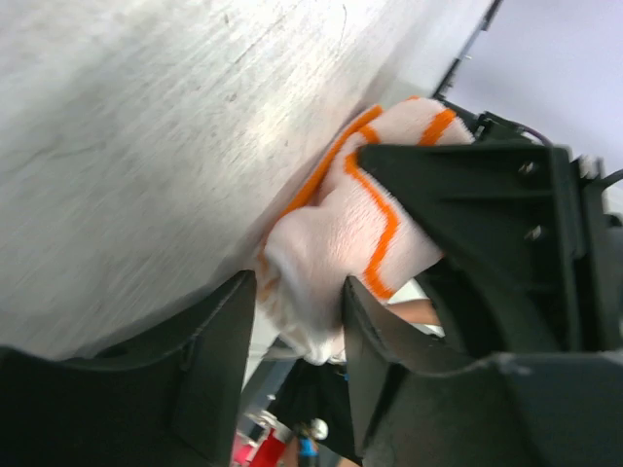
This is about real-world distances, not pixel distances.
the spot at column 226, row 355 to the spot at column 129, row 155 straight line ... 0.058 meters
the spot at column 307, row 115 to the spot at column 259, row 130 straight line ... 0.032 meters
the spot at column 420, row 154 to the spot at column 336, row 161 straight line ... 0.036 meters
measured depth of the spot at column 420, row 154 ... 0.163 meters
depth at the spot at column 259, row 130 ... 0.103 meters
